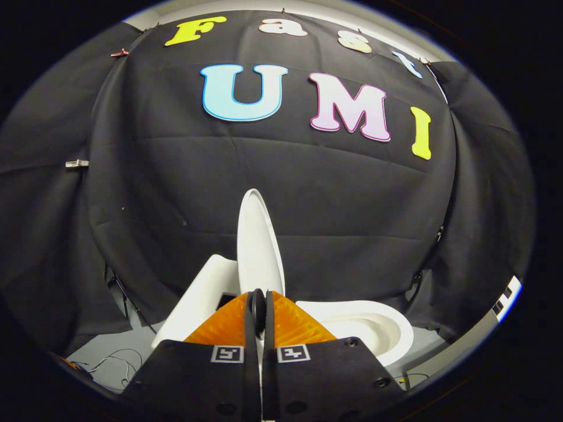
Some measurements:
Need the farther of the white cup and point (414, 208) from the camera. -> not found
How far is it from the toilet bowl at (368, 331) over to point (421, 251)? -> 0.674 meters
